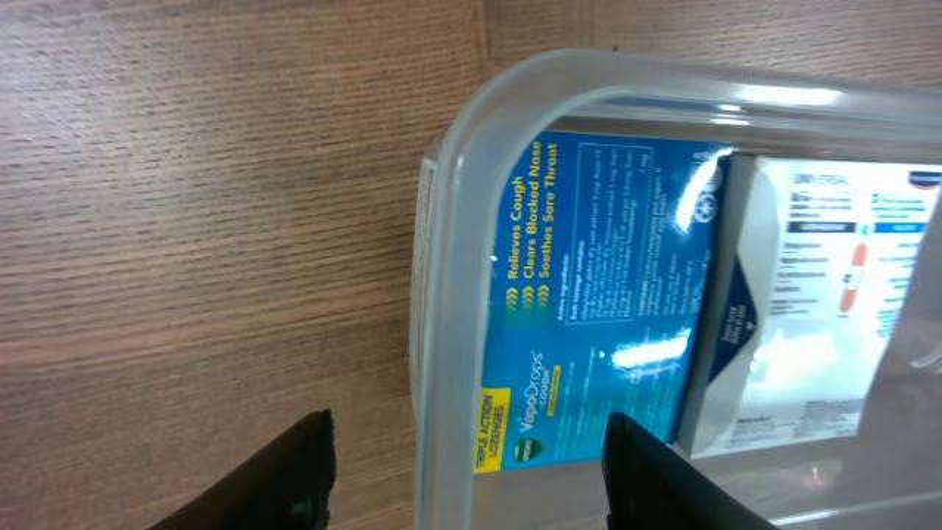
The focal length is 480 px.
From what the wrist cam shows, up or down to be dead-on the container @ 858,479?
down
I need the approach-axis distance from the fingertips to the container @ 858,479. Use cm. Roughly is fine. Digits only.
12
which way to nudge the arm for the container @ 858,479, left or right
right
